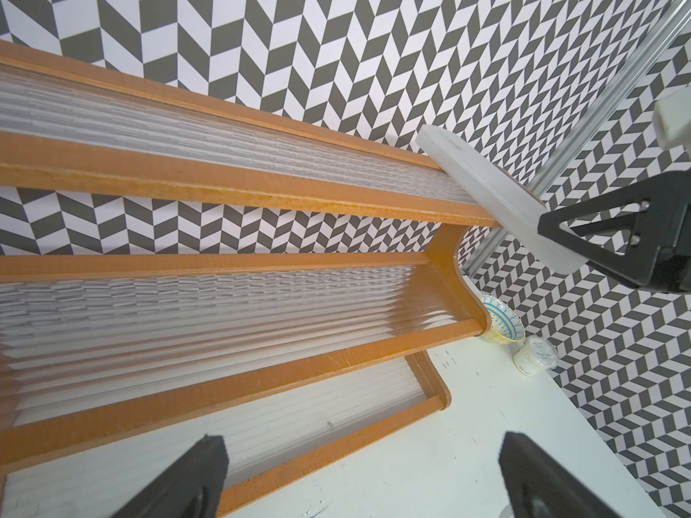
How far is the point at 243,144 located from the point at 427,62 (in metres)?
0.30

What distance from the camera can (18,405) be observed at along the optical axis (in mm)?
162

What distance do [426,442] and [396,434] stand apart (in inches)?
2.00

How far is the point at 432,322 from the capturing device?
14.23 inches

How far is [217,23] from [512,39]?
0.38m

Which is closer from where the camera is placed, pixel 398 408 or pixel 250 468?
pixel 250 468

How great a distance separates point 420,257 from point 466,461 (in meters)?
0.29

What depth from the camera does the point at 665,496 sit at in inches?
20.97

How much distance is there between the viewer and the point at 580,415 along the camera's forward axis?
0.58 m

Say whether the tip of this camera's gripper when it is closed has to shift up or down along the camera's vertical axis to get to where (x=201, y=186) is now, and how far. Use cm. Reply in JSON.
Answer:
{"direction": "up", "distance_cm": 8.6}

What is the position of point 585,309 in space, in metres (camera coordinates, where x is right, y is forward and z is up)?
(0.544, 0.646, -0.107)

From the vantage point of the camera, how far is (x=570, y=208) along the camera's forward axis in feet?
0.75

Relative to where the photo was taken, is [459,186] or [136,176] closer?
[136,176]

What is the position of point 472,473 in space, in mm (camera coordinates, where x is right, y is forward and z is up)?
(186, 406, -296)

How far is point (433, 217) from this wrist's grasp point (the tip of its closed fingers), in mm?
177

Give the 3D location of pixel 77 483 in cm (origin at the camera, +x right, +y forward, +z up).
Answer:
(-23.9, 24.9, -18.7)

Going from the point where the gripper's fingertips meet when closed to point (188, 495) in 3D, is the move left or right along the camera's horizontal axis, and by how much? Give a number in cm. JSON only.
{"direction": "left", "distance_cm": 4.3}

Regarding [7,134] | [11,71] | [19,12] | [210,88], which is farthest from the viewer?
[210,88]

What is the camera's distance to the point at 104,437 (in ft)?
0.53

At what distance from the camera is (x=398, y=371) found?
0.47 meters

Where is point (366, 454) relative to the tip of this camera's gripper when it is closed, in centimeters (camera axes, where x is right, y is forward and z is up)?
(2.6, 27.6, -18.6)

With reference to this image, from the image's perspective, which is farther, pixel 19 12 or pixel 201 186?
pixel 19 12

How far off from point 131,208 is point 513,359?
72.9cm

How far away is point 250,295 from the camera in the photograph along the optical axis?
280mm

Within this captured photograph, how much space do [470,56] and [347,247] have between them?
0.32 m

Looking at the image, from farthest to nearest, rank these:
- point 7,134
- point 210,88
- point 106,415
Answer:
point 210,88 > point 106,415 > point 7,134

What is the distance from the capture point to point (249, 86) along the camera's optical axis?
30.3cm
